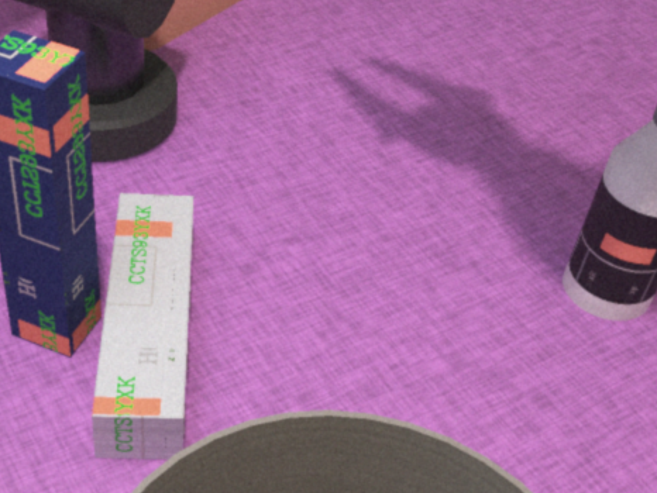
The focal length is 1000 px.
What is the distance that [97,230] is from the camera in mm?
657

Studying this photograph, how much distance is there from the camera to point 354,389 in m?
0.58

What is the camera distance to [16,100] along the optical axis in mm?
460

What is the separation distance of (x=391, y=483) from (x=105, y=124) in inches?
13.93

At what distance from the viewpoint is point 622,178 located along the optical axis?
592mm

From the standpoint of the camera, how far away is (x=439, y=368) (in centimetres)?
60.4

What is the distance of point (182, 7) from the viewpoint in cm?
82.6

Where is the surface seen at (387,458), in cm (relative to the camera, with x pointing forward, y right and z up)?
(44.0, 2.6, -9.3)

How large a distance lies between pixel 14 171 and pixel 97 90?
0.21 metres

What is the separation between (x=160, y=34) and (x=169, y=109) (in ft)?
0.41

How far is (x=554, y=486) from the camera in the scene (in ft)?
1.81

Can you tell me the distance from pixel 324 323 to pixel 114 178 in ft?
0.63

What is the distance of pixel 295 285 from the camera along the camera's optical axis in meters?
0.64

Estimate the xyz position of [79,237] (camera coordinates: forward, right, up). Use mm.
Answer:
(534, -134, 5)
